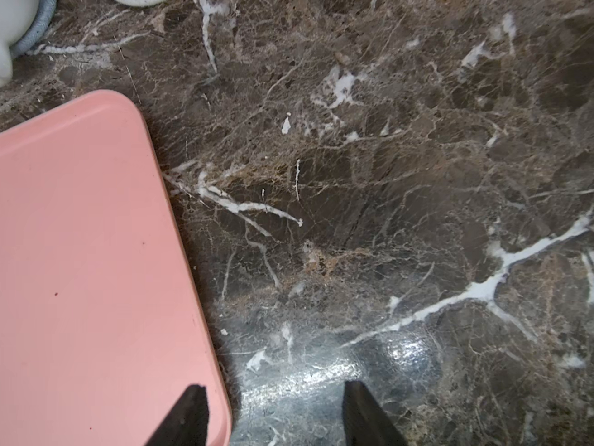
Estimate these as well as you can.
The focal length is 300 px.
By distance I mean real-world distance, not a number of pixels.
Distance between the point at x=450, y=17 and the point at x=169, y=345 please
11.7 inches
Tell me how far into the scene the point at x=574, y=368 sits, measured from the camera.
8.1 inches
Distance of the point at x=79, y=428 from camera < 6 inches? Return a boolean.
false
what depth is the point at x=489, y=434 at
8.2 inches
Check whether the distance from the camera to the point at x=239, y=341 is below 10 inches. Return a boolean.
true
